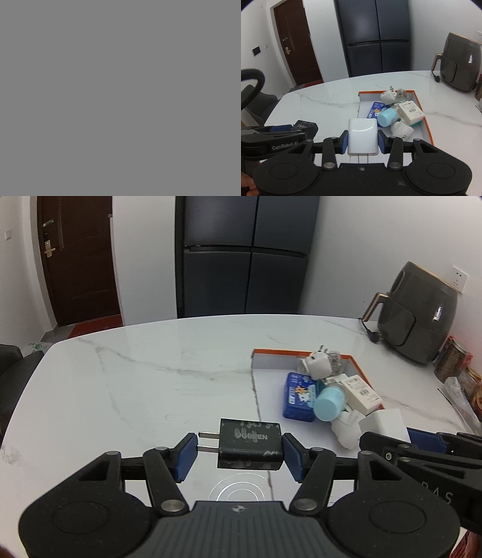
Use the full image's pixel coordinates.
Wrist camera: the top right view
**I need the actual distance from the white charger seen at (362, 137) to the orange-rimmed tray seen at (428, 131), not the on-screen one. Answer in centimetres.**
Approximately 24.2 centimetres.

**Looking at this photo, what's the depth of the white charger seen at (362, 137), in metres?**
Approximately 0.127 metres.

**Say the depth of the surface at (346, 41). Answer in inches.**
Approximately 45.7 inches.

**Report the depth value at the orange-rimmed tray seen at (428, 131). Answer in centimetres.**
Approximately 27.5 centimetres.

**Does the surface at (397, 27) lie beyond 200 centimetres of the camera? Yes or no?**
No.

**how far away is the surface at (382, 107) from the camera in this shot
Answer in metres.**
Approximately 0.390 metres.

